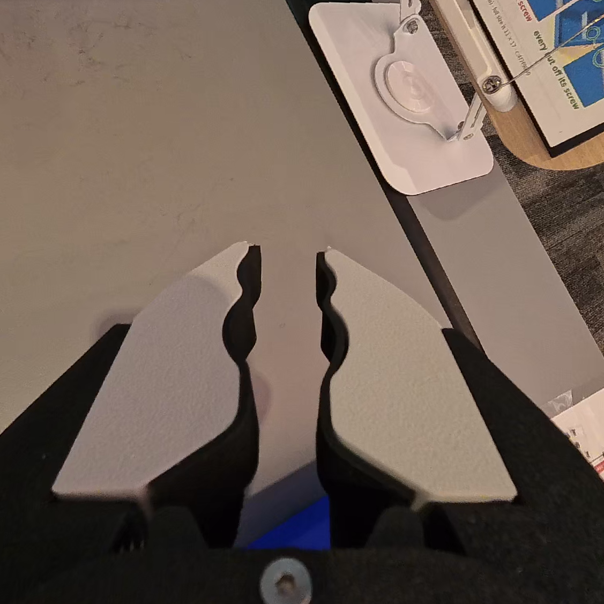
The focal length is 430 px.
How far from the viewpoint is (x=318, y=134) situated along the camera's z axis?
0.396 m

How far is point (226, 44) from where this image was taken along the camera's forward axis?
0.379 meters

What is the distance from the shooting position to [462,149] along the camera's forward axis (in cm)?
47.2

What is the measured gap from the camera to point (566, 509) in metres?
0.063

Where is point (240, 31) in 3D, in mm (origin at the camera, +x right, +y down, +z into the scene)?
(-58, -252, 389)

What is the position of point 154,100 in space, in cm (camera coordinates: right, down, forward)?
(-11.8, -16.1, 33.4)

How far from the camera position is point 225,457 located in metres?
0.069

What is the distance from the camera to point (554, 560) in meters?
0.058

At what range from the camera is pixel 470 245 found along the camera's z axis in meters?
0.442

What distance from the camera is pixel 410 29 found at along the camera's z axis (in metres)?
0.461

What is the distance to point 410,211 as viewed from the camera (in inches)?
16.51

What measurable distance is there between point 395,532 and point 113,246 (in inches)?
11.13

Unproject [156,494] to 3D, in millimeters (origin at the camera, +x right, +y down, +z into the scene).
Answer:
(-21, 27, 62)
